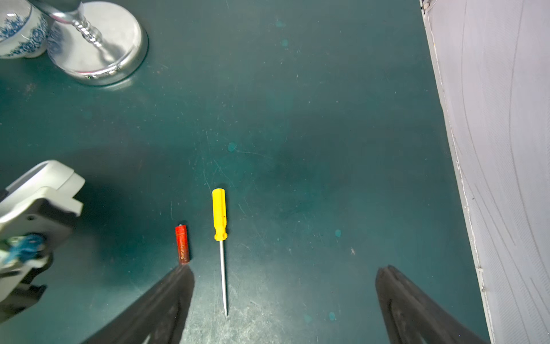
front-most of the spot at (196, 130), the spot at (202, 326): spot at (202, 326)
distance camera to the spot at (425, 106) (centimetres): 37.8
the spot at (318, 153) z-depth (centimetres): 33.7
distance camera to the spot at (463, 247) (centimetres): 31.0
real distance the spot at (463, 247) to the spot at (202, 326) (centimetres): 41.1
